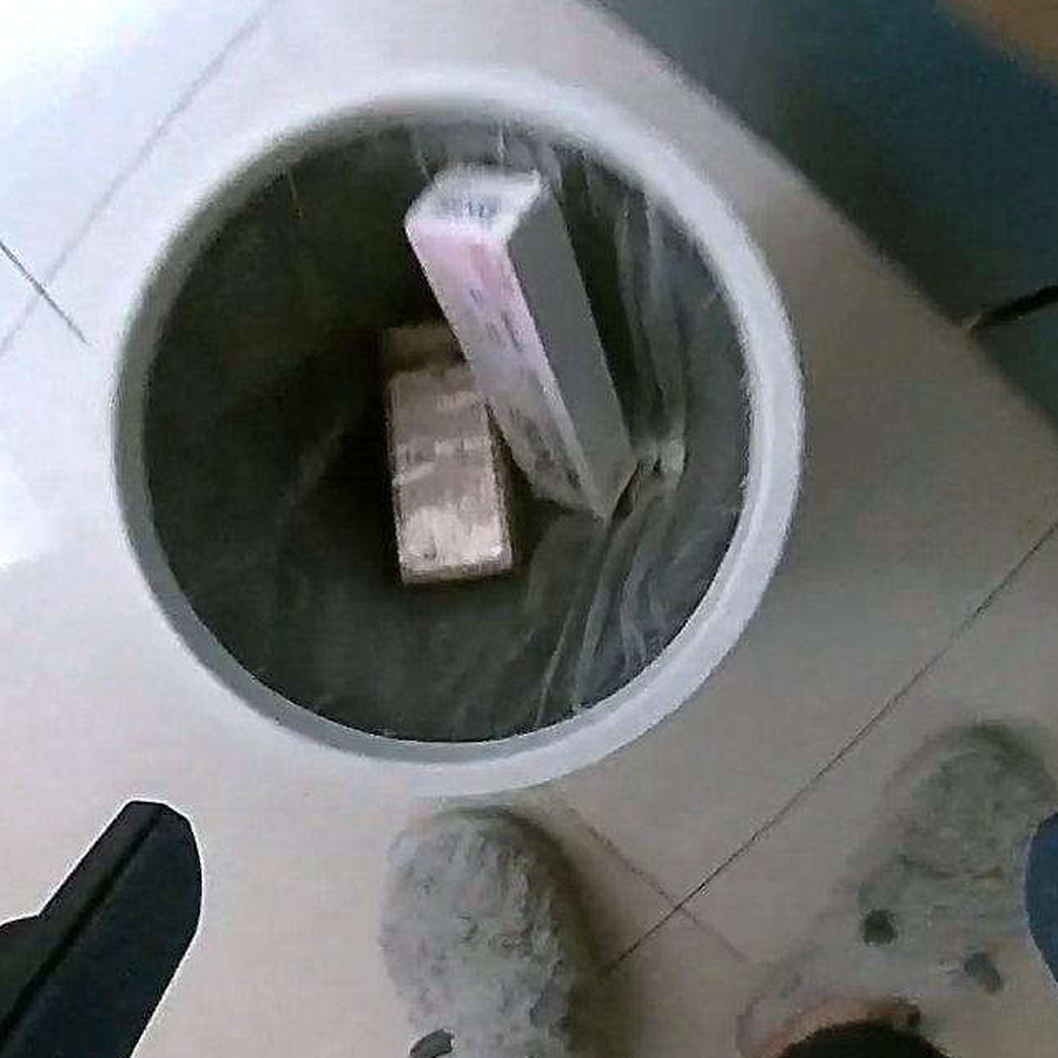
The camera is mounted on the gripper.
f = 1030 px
Depth to the round white bin, please. Answer in a sentence. Answer: The camera is 306 mm from the round white bin.
Depth to the small brown seasoning box at x=450, y=478, please. Answer in a sentence. Answer: The camera is 478 mm from the small brown seasoning box at x=450, y=478.
Depth to the white toothpaste box at x=529, y=338, please. Answer in a sentence. Answer: The camera is 387 mm from the white toothpaste box at x=529, y=338.
Grasp planning: width of the white toothpaste box at x=529, y=338? Tell me briefly. Answer: Roughly 56 mm.
